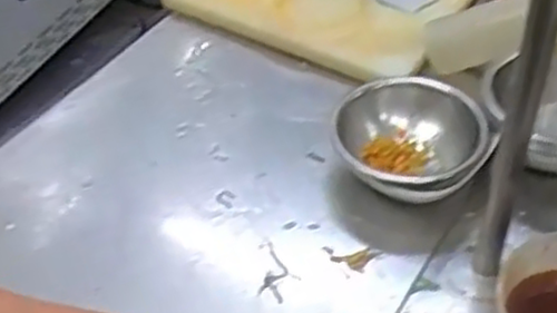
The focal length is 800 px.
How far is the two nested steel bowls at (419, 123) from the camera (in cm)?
82.4
